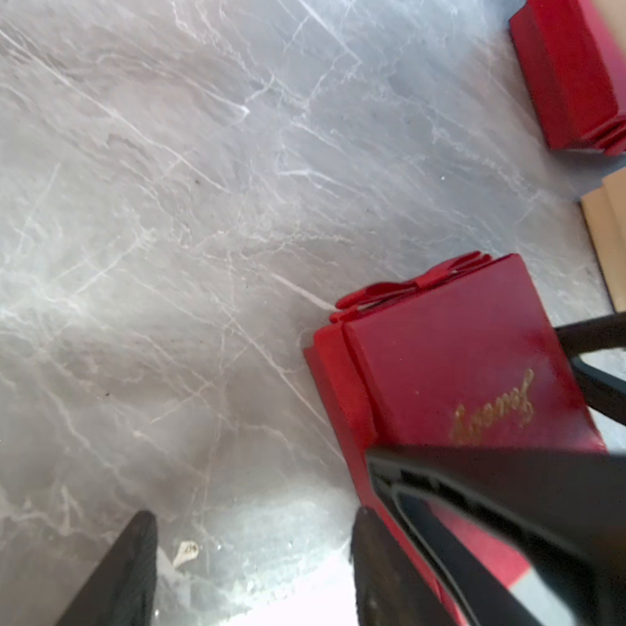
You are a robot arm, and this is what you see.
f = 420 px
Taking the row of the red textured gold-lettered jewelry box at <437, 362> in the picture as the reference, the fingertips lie below it.
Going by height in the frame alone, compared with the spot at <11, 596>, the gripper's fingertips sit higher.
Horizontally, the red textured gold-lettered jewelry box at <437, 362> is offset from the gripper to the right.
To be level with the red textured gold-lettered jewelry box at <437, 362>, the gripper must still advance 4.4cm.
